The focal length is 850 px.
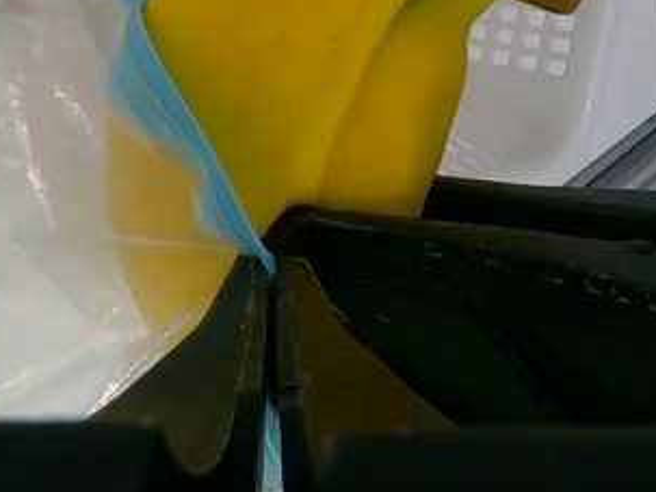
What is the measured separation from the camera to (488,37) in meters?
0.40

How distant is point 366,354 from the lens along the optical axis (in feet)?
0.32

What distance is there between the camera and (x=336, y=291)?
0.16 metres

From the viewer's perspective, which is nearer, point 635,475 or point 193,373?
point 635,475

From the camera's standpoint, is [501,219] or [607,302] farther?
[501,219]

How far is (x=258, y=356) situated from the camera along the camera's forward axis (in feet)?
0.32

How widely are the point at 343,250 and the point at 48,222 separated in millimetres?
227

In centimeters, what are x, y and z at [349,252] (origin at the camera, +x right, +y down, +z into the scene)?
(0.4, 0.1, 15.1)

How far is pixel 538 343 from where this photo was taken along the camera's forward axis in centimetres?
14.4

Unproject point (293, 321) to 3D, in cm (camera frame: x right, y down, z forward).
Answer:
(-0.4, 0.9, 10.8)

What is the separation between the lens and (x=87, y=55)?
0.32 m

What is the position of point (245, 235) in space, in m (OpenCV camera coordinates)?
(-0.014, -0.002, 0.147)

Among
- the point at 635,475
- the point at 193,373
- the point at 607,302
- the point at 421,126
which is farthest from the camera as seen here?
the point at 421,126

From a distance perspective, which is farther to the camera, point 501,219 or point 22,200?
point 22,200

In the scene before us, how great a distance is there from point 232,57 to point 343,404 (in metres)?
0.08

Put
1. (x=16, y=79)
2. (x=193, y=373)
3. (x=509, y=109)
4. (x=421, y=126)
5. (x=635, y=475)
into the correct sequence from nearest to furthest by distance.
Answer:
(x=635, y=475) < (x=193, y=373) < (x=421, y=126) < (x=16, y=79) < (x=509, y=109)

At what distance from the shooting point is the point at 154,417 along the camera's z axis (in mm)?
78

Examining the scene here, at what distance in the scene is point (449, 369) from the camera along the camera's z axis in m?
0.15

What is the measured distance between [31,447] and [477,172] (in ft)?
1.12

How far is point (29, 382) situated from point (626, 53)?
448 mm

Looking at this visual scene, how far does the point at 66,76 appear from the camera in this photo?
324mm

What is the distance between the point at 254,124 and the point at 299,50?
0.01m

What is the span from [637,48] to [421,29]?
49.7 cm
